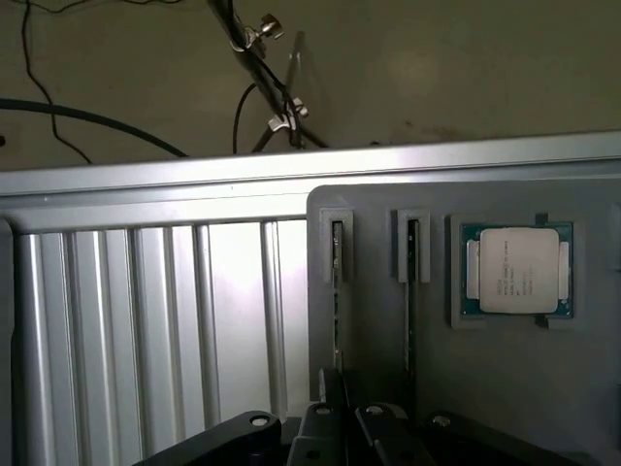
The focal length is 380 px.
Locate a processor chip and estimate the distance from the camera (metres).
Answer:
(519, 270), 0.189 metres

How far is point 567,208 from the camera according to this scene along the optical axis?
19.9 cm

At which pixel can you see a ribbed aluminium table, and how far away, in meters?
(146, 321), 0.224 meters

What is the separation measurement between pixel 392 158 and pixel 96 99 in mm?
1157

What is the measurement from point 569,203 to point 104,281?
0.263 meters

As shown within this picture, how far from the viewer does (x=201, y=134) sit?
1.069m

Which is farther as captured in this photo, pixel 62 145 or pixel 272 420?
pixel 62 145

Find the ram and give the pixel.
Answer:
(337, 291)

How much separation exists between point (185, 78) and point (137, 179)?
97.9 cm

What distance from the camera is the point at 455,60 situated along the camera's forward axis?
3.419 ft

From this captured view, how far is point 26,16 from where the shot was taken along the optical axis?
1108 millimetres

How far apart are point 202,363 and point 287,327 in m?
0.055

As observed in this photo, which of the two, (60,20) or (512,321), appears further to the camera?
(60,20)

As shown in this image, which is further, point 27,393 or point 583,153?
point 27,393

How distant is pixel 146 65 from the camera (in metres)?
1.082

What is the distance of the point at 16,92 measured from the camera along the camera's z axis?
1.110m

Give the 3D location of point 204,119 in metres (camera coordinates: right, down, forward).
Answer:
(-0.296, -0.330, 1.068)

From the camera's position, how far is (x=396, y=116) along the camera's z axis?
1051 mm

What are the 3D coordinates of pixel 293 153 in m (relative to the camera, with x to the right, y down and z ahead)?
(-0.009, -0.048, 0.218)

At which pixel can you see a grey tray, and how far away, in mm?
(374, 321), 207 mm

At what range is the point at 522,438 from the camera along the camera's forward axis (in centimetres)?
20.5
